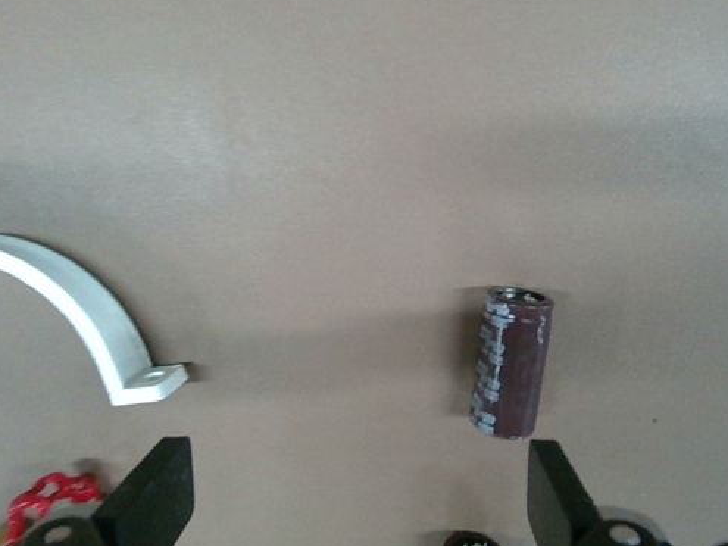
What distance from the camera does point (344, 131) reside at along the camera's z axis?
0.253 m

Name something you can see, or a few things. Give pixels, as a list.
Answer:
- white cable clip (66,309)

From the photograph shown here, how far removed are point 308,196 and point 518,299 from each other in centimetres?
10.4

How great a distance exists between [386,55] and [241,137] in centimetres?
7.4

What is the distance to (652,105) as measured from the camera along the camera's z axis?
239mm

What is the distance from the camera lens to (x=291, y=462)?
0.954ft

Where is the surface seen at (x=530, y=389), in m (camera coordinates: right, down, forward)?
(0.071, 0.050, 0.242)

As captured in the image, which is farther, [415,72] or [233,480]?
[233,480]

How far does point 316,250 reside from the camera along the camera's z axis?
0.266 metres

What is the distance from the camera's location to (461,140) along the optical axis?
24.9 centimetres

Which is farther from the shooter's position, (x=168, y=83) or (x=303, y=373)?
(x=303, y=373)

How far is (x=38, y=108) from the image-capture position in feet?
0.862

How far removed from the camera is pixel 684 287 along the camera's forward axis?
0.836 feet

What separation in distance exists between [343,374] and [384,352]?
2.3 cm

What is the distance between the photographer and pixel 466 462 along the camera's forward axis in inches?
11.14

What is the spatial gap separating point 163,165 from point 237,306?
7.3 centimetres

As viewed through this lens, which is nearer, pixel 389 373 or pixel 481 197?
pixel 481 197

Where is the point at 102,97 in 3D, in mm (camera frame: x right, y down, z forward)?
(-118, -79, 259)
